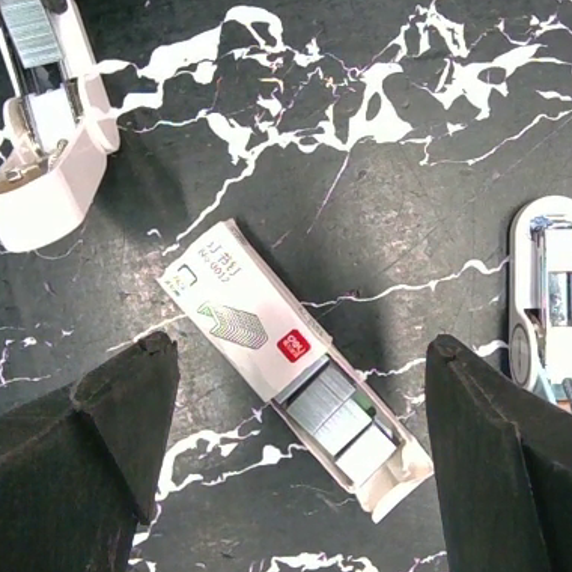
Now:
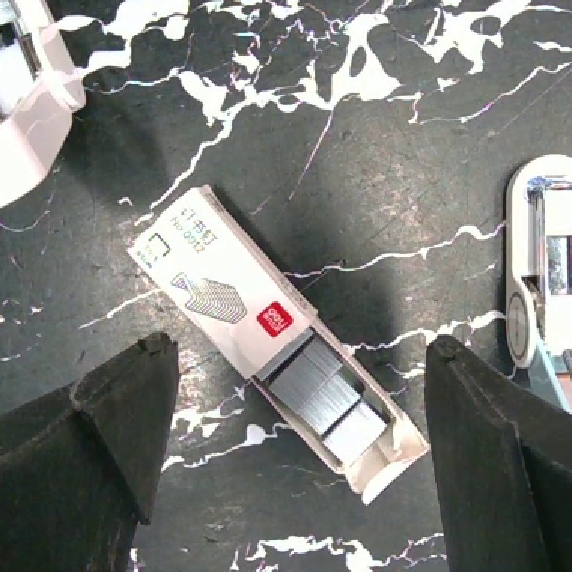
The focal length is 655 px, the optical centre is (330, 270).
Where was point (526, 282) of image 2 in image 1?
[528, 314]
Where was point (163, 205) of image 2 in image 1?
[190, 237]
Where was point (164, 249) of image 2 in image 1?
[192, 278]
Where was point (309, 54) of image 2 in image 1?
[328, 99]
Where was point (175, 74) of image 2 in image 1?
[203, 115]
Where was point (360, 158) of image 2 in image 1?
[374, 196]
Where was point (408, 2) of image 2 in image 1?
[421, 53]
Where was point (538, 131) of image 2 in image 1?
[540, 174]
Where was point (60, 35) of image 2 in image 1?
[100, 77]
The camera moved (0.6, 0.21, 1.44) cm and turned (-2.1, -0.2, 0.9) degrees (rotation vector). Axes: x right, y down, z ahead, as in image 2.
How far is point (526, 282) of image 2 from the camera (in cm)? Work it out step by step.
In image 1: (528, 314)
Lens distortion: small
With the camera's turn undone = (528, 314) rotated by (2.1, 0.2, -0.9) degrees = (531, 287)
Disparity in x = 531 − 526 = 5 px, too small to triangulate
Depth by eye ≈ 20.7 cm
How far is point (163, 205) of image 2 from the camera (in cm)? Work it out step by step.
In image 1: (190, 237)
Lens distortion: small
With the camera's turn undone = (190, 237) rotated by (2.1, 0.2, -0.9) degrees = (191, 215)
Disparity in x = 191 − 163 = 28 px
Pixels from centre = 191 − 330 = -139 px
Depth = (focal length × move right − pixels from centre × move ahead) / disparity = (655 × 0.6 − (-139) × 1.44) / 28 = (393 − (-200.16)) / 28 = 593.16 / 28 = 21.2 cm
